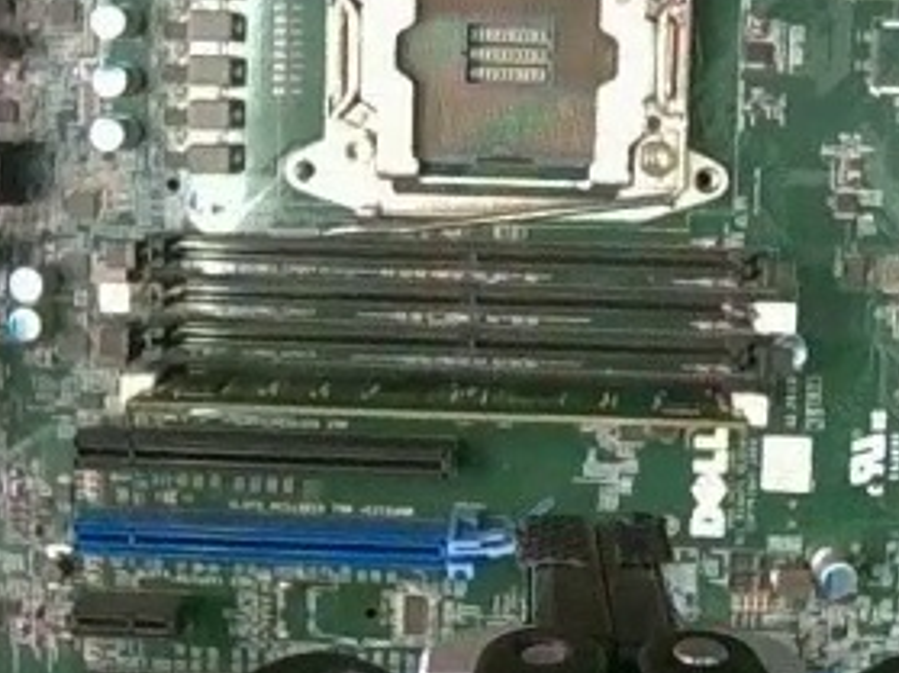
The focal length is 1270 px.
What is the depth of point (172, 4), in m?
0.300
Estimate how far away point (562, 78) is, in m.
0.295
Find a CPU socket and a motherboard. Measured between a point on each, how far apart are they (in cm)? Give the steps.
CPU socket: pixel (507, 37), depth ≈ 29.5 cm
Motherboard: pixel (455, 133), depth ≈ 29.7 cm
Difference in the image plane ≈ 2.5 cm
Depth difference = 29.7 - 29.5 = 0.2 cm
Total distance = √(difference in the image plane² + depth difference²) = √(2.5² + 0.2²) = 2.5 cm
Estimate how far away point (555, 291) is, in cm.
29.6
